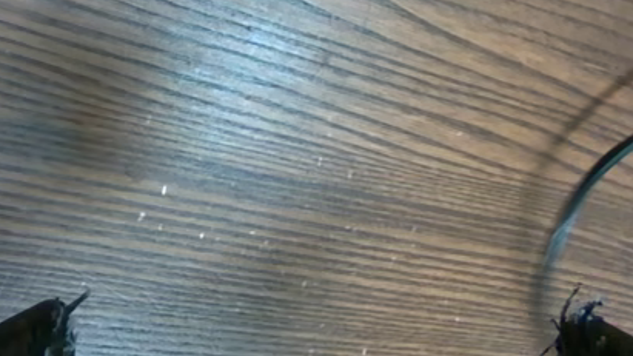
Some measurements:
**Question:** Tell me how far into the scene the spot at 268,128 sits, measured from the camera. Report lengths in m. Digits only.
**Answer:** 0.171

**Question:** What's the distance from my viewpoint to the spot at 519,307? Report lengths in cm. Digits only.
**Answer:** 21.9

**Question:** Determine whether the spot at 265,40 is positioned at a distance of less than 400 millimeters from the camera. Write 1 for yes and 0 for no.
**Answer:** 1

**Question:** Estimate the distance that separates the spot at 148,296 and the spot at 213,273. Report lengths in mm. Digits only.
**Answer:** 22

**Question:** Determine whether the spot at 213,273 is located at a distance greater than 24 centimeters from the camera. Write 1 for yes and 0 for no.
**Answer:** 0

